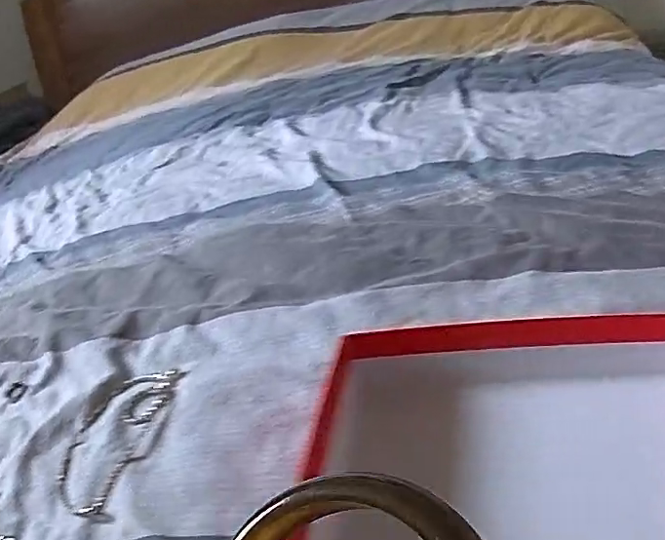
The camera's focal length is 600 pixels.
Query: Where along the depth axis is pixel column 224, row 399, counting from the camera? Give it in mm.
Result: 350 mm
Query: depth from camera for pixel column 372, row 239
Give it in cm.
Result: 47.9 cm
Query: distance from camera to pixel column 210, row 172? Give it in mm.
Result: 796 mm
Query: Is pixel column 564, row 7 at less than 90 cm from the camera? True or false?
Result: False
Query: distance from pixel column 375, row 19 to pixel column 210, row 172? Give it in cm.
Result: 80.9 cm
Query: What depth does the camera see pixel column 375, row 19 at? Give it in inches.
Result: 55.1 in
